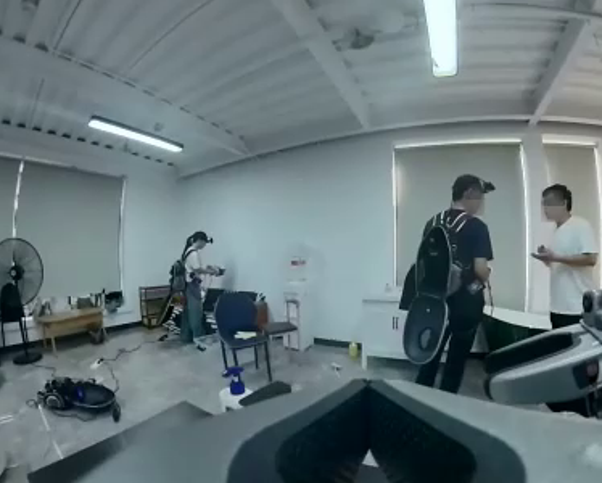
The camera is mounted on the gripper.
(1) camera to the surface at 268,258 longer than camera to the surface at 432,90? (Y/N)
Solution: Y
(2) camera to the surface at 499,412 longer than camera to the surface at 232,343? (Y/N)
Solution: N
(3) camera to the surface at 305,242 longer than camera to the surface at 364,314? (Y/N)
Solution: Y
(4) Taking depth into account, what's the distance between the surface at 305,242 and the surface at 364,314? Measure in metres.
Solution: about 1.30 m
(5) How far away does the surface at 205,361 sit from the point where this was shot? Measure in metres.
Solution: about 2.55 m
(6) How far do you reckon the surface at 205,361 is from the surface at 268,258? Measure in metres.
Solution: about 1.54 m
